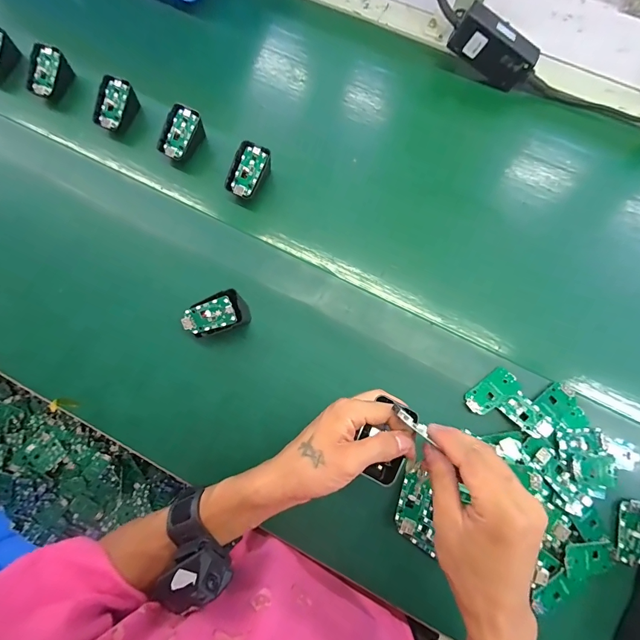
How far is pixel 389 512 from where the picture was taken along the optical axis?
15.06 inches

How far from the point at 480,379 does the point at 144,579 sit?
0.392 metres

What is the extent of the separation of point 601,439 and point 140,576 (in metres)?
0.481

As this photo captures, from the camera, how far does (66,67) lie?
510 mm

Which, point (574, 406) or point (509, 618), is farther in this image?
point (574, 406)

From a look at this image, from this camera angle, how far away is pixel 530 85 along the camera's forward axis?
0.493 meters

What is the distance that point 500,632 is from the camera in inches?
9.08

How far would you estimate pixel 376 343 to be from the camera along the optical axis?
1.383ft

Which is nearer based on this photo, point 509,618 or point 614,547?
point 509,618

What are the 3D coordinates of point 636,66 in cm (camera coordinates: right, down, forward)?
(47.2, -37.8, 51.4)

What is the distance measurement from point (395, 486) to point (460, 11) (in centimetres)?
62.2

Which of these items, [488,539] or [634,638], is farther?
[634,638]

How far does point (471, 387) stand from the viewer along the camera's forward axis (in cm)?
40.4

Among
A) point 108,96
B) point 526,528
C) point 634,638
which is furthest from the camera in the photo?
point 108,96

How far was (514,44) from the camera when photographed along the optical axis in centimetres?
45.5

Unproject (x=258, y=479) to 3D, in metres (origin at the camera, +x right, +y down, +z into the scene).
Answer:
(-0.051, 0.130, 0.281)

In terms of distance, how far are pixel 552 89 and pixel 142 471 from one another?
98.8 centimetres

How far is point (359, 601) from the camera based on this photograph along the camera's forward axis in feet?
1.295

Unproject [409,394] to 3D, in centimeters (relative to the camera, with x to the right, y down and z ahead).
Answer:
(10.8, 9.0, 41.5)

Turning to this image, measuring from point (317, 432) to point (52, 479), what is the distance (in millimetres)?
722

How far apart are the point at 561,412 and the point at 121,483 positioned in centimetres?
79.7

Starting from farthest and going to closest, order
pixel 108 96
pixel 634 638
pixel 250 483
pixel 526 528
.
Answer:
pixel 108 96 > pixel 634 638 > pixel 250 483 > pixel 526 528

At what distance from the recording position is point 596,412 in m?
0.391
